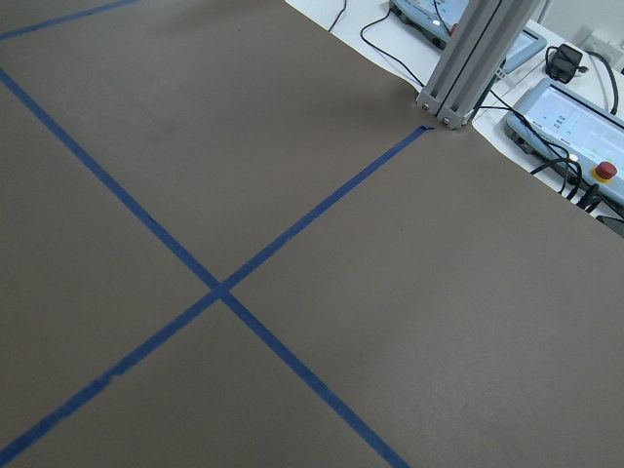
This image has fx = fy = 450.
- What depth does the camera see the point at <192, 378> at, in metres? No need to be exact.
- 0.34m from the camera.
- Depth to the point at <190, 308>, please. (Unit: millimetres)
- Depth: 368mm.
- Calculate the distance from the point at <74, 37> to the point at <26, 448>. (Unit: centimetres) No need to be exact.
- I get 45cm.
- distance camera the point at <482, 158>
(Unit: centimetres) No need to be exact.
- Depth: 57cm.
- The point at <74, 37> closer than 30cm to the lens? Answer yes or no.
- no
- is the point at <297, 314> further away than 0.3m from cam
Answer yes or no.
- yes
